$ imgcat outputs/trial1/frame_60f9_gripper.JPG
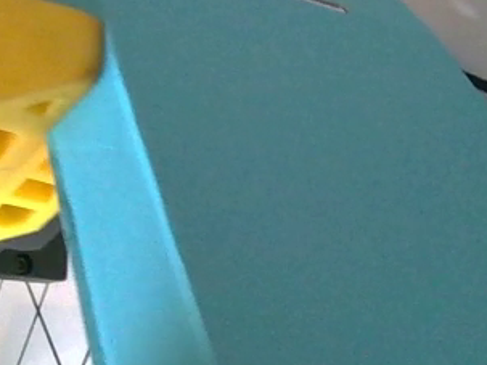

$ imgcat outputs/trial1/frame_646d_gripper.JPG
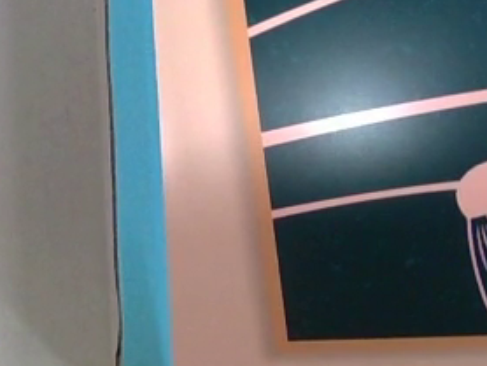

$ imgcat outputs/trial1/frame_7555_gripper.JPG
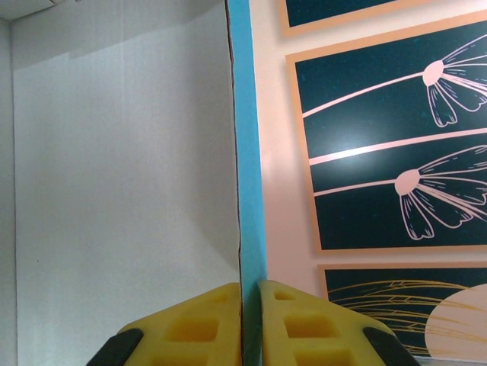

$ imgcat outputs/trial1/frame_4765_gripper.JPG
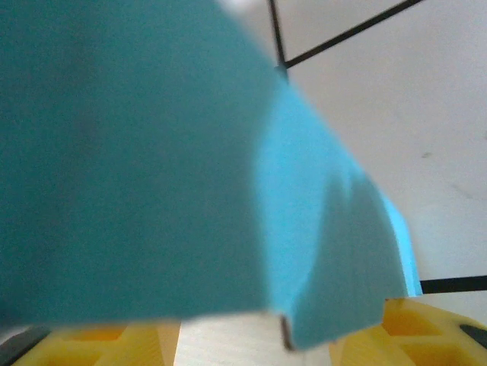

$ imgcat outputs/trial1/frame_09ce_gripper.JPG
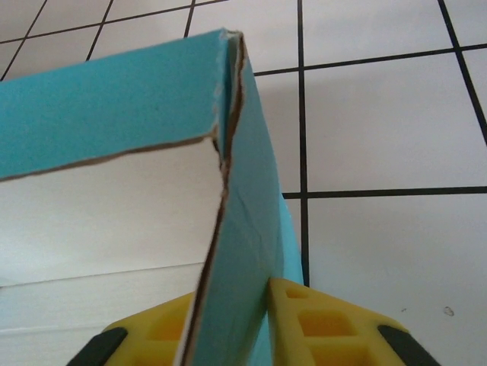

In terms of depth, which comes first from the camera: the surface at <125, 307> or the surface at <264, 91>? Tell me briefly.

the surface at <125, 307>

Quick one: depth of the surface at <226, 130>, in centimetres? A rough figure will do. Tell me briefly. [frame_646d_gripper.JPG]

46 centimetres.

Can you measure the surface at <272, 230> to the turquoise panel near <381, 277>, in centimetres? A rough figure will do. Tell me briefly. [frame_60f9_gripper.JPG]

I get 2 centimetres.

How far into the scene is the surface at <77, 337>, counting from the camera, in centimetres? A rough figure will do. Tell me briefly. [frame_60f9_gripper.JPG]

Depth: 45 centimetres.

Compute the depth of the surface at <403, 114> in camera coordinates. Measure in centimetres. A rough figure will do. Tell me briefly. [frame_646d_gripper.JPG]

45 centimetres or so.

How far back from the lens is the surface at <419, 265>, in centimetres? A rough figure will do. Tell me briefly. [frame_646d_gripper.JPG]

I'd estimate 50 centimetres.

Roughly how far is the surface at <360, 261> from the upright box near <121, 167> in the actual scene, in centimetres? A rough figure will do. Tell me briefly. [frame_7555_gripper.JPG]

Looks like 48 centimetres.

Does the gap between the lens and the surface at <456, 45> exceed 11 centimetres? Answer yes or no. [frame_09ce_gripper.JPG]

yes

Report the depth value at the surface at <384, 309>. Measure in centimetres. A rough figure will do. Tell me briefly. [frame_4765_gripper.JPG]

7 centimetres from the camera.

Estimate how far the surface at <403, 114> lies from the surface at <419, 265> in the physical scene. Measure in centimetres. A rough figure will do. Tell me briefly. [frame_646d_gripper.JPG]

Just about 11 centimetres.

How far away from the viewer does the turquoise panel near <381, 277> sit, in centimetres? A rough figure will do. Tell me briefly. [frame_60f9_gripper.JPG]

The camera is 12 centimetres from the turquoise panel near <381, 277>.

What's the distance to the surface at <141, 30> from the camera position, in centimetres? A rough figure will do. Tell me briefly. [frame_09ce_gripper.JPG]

The camera is 28 centimetres from the surface at <141, 30>.

